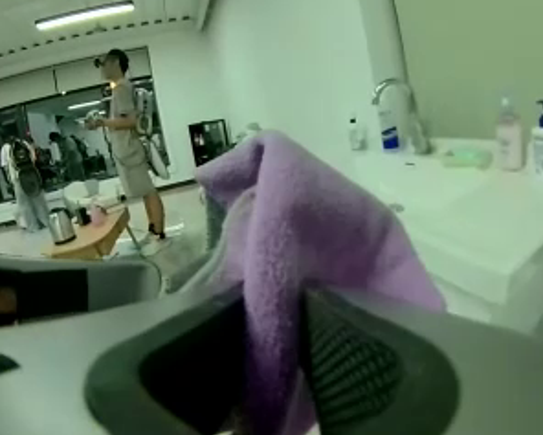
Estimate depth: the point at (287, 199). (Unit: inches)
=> Approx. 4.3 inches.
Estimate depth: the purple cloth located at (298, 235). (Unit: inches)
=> Approx. 4.3 inches.
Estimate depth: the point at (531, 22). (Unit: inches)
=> Approx. 18.4 inches.
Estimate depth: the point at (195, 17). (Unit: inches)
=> Approx. 142.2 inches.
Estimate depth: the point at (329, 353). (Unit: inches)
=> Approx. 3.6 inches.
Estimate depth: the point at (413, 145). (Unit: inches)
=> Approx. 31.8 inches.
